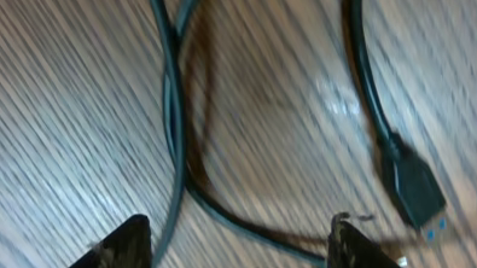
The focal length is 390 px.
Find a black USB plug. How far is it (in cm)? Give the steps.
Position in the image: (411, 185)
Edges: (391, 199), (434, 176)
Size in pixels = √((434 - 391)² + (199 - 176)²) = 49 px
Physical size ≈ 1.7 cm
Depth = focal length · physical size / size in pixels = 390 · 1.7 / 49 = 13.5 cm
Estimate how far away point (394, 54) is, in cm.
13.3
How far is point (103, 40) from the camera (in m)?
0.13
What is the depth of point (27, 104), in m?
0.14
